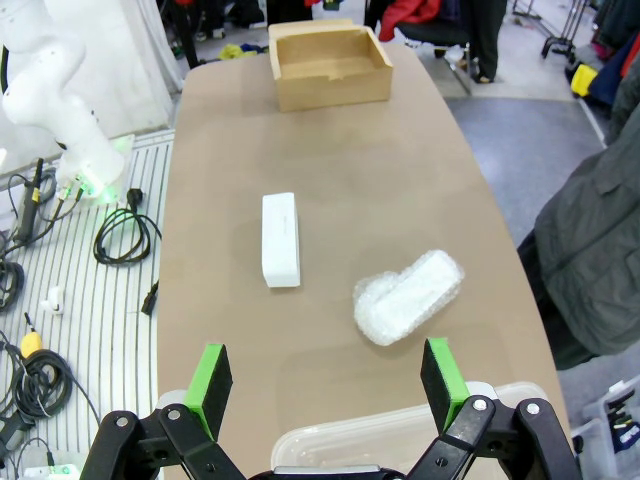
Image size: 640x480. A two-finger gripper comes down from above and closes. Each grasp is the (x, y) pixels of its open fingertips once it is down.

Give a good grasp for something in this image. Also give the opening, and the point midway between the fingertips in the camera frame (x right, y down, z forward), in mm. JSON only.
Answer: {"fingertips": [[393, 269], [430, 321]], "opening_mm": 89, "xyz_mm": [122, 63, 475]}

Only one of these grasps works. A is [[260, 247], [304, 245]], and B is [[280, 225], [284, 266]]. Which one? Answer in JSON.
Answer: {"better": "A", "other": "too_narrow"}

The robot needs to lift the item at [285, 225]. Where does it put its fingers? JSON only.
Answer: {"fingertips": [[259, 242], [306, 238]]}

